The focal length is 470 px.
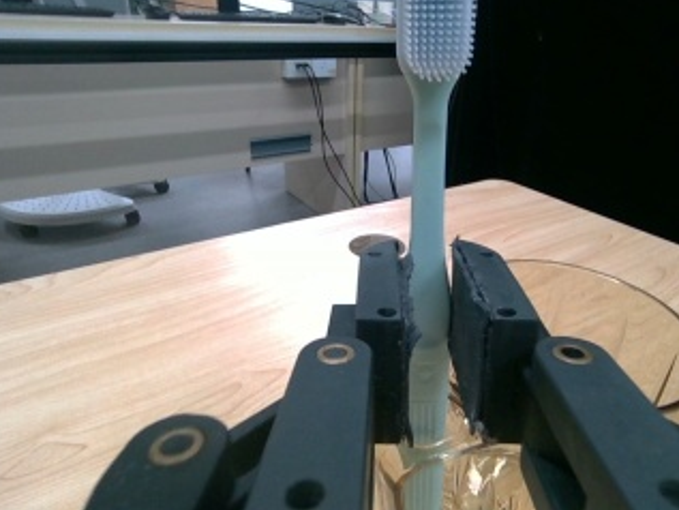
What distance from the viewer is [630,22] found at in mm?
1056

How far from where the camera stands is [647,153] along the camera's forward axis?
41.90 inches

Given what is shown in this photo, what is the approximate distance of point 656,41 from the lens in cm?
101.0

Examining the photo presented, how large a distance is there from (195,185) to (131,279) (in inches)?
78.02

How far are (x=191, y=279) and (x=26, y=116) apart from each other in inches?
43.54

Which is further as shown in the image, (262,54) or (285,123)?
(285,123)

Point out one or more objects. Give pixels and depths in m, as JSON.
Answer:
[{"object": "toothbrush", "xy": [429, 213], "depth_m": 0.092}]

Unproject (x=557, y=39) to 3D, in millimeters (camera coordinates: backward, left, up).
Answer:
(-1241, -609, 600)

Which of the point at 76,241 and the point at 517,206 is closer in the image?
the point at 517,206

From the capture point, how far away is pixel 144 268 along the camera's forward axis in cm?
37.2

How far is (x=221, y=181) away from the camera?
7.508 feet

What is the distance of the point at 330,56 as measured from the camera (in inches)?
45.44

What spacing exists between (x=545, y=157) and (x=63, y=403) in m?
1.386

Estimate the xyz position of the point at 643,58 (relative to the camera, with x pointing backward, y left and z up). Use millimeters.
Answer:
(-1042, -724, 468)

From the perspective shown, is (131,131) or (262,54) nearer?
(262,54)

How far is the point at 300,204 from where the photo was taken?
6.705 ft

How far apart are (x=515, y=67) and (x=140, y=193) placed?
162.9cm

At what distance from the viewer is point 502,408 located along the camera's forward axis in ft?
0.259
